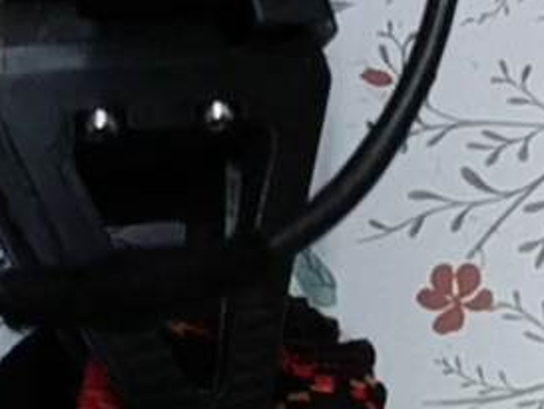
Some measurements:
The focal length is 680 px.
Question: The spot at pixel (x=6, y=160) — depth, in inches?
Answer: ~4.1 inches

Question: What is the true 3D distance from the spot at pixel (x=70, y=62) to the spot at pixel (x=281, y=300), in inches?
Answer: ~2.2 inches

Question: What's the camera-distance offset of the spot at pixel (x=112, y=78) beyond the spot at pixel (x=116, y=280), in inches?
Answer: ~1.2 inches

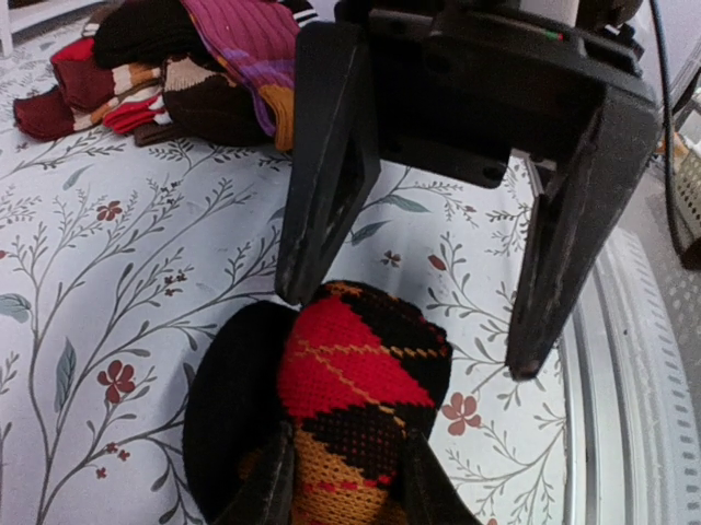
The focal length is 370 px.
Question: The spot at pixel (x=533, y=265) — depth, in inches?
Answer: ~4.2 inches

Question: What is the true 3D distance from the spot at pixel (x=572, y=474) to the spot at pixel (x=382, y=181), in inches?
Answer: ~7.5 inches

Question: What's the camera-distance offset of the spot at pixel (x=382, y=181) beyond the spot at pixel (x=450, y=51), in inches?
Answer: ~5.3 inches

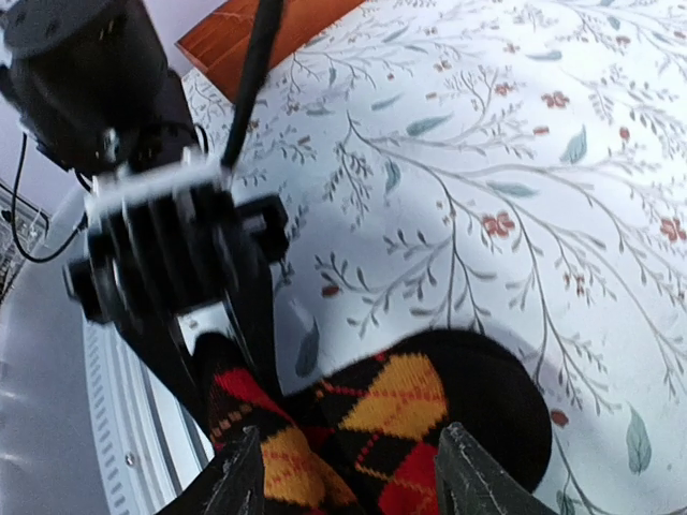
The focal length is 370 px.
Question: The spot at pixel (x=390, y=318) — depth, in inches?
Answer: ~6.6 inches

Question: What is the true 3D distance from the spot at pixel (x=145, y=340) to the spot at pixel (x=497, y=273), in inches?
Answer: ~5.9 inches

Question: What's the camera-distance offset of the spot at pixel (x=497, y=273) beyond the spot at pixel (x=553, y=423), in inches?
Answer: ~1.6 inches

